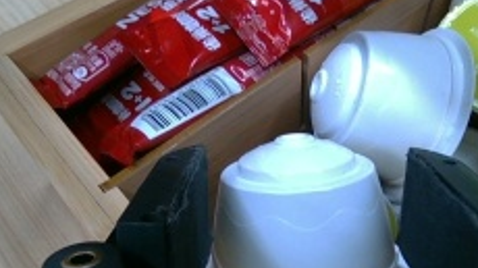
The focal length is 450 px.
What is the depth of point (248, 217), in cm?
9.2
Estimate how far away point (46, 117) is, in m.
0.130
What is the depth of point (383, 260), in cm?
9.4
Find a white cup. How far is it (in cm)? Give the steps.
Position in the image: (393, 79)
Edge pixels: (310, 106), (470, 106)
Apparent size = 470 - 310 = 160 px
Real size ≈ 4.4 cm
Distance from the camera = focal length × real size / apparent size = 450 × 4.4 / 160 = 12.4 cm
